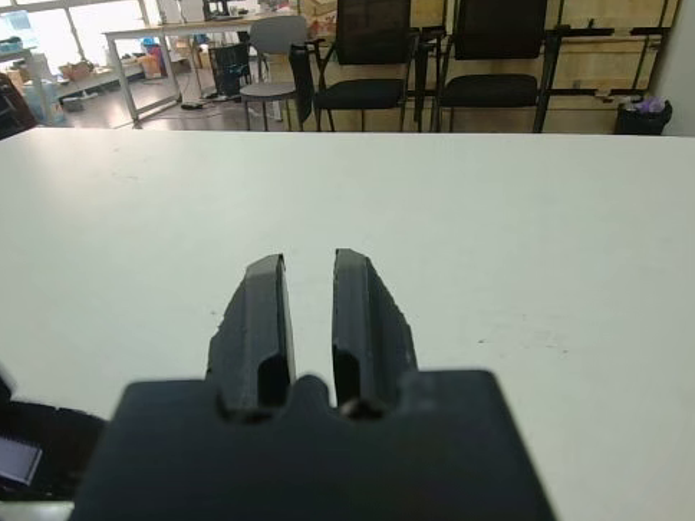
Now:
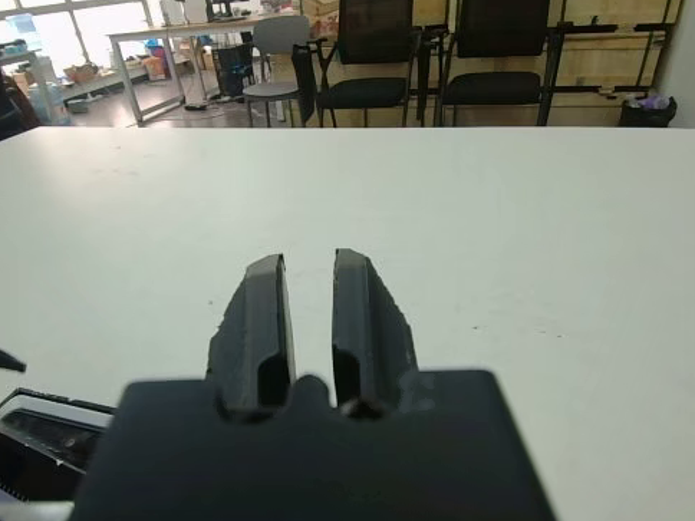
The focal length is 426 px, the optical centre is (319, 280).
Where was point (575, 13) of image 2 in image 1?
[572, 16]
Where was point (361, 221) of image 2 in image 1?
[363, 229]
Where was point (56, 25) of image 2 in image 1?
[51, 22]
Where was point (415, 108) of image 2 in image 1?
[413, 109]
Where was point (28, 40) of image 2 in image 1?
[23, 38]
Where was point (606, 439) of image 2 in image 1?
[612, 456]
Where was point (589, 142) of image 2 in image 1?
[589, 150]
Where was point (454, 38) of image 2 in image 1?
[451, 39]
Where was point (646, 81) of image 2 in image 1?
[642, 84]
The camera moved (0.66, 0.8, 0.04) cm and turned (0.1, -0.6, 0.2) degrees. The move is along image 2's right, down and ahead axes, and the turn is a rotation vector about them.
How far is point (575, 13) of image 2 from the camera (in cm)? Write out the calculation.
Same point in image 1: (572, 16)
Lens distortion: small
Without the rotation = (572, 16) rotated by (-0.1, 0.6, -0.2) degrees = (577, 14)
Disparity in x = 577 - 575 = 2 px, too small to triangulate
Estimated depth ≈ 219.6 cm
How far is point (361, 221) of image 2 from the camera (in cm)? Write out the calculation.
Same point in image 1: (363, 229)
Lens distortion: small
Without the rotation = (363, 229) rotated by (-0.1, 0.6, -0.2) degrees = (367, 230)
Disparity in y = 230 - 221 = 9 px, too small to triangulate
Estimated depth ≈ 39.5 cm
